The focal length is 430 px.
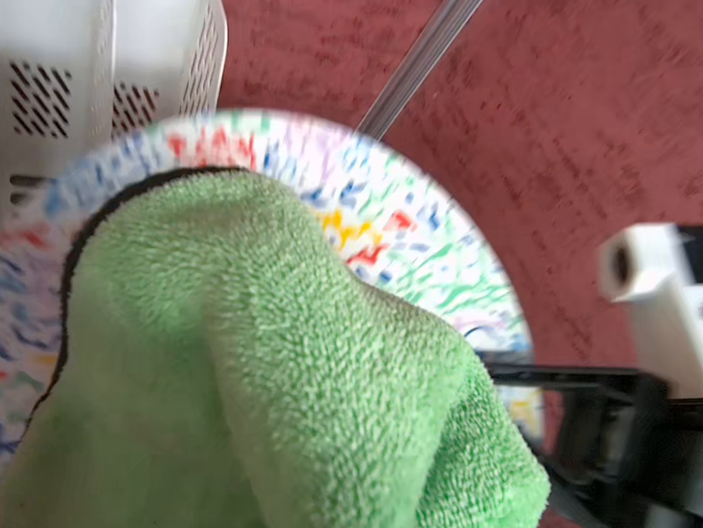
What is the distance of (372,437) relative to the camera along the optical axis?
6.9 cm

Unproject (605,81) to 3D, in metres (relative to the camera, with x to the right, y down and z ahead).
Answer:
(0.301, -0.201, 0.521)

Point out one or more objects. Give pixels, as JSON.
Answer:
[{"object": "green cloth", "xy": [235, 366]}]

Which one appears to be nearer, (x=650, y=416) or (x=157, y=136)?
(x=650, y=416)

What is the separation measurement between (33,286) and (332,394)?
7.15 inches

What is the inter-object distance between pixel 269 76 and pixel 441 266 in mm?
473

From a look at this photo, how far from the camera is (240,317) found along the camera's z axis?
7.7 cm

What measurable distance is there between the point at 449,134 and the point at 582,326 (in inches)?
12.95

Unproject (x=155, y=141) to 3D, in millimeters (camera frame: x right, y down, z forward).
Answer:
(-93, -54, 204)

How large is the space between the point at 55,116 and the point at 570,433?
497 mm

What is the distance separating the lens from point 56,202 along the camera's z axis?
0.192 meters

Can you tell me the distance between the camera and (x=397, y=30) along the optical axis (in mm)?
633

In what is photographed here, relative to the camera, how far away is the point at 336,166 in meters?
0.219

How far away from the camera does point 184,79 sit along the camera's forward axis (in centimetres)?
42.1

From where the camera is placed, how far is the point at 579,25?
53.3 cm

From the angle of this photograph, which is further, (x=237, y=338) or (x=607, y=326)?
(x=607, y=326)

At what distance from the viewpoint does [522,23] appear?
58.0 centimetres

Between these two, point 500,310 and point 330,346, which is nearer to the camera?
point 330,346
